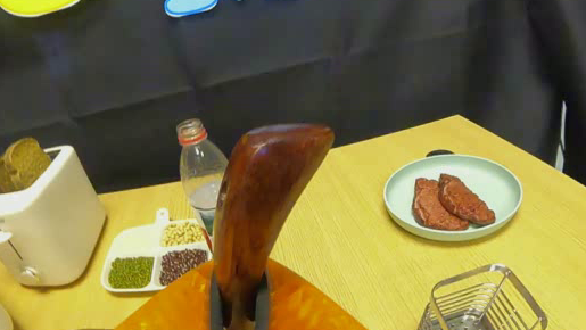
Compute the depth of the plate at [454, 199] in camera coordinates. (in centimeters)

48.7

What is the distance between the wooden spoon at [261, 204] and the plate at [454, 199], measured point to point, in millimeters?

458

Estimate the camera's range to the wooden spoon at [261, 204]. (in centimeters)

9.9

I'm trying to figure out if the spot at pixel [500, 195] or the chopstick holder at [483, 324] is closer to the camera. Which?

chopstick holder at [483, 324]

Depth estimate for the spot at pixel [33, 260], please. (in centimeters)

40.7

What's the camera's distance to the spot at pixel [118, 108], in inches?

30.0

